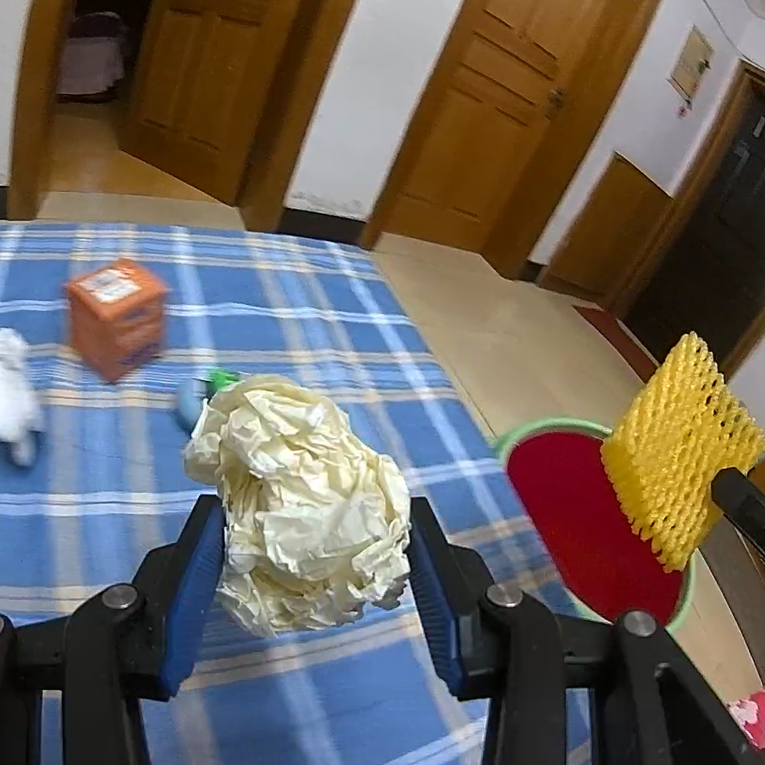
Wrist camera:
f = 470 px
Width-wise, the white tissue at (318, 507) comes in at 4.2 cm.
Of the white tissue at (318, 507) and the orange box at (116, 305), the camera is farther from the orange box.
